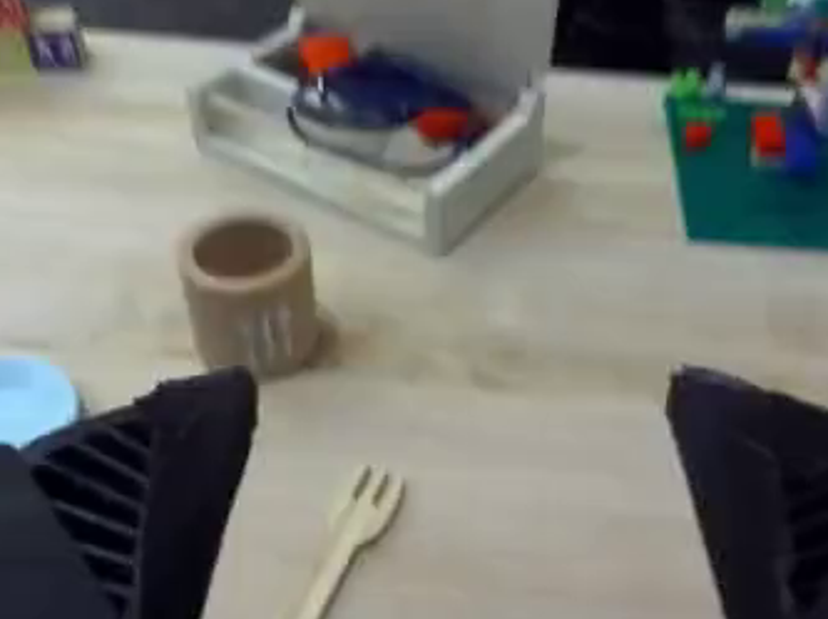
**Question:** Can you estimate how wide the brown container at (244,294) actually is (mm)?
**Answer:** 57 mm.

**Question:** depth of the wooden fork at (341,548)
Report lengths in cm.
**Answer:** 36.3 cm.

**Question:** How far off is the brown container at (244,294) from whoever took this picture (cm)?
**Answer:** 39.3 cm.

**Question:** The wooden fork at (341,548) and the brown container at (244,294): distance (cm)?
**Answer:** 11.6 cm.

